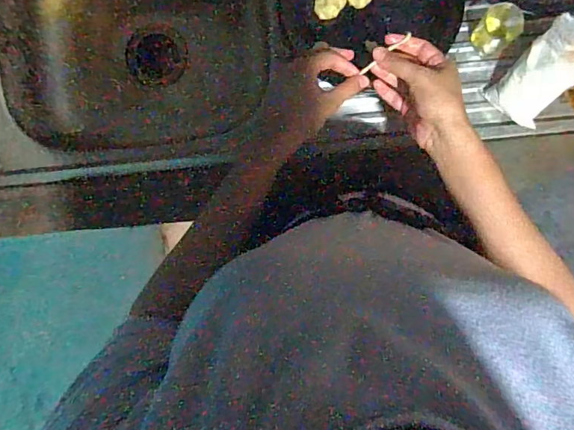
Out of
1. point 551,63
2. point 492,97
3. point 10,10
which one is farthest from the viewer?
point 10,10

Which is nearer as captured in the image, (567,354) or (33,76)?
(567,354)

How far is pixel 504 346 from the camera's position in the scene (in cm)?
23.6

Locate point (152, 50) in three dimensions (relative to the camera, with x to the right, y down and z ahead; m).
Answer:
(-0.222, -0.273, 0.752)

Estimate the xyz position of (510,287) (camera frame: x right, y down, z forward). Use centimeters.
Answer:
(13.4, 4.3, 26.6)

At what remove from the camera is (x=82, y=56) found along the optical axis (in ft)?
2.475

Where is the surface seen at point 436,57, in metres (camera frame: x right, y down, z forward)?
(0.155, -0.164, 0.458)

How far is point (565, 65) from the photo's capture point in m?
0.535

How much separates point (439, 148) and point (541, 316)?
0.217 meters

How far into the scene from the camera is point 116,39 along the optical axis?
0.753 meters

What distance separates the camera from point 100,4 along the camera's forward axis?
73.5 centimetres

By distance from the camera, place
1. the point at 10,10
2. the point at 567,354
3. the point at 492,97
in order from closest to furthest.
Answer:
the point at 567,354
the point at 492,97
the point at 10,10

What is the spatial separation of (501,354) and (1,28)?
0.814 m

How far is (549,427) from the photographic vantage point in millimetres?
209

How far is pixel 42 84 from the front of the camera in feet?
2.437

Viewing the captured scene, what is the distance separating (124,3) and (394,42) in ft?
1.601

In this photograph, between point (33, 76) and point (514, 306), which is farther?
point (33, 76)

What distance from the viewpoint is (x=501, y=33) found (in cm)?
61.0

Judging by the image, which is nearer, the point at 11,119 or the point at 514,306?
the point at 514,306

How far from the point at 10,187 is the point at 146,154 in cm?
20.1

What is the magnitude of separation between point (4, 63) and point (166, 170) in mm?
291

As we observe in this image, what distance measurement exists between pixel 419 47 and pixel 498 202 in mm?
184

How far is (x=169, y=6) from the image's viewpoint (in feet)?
2.376
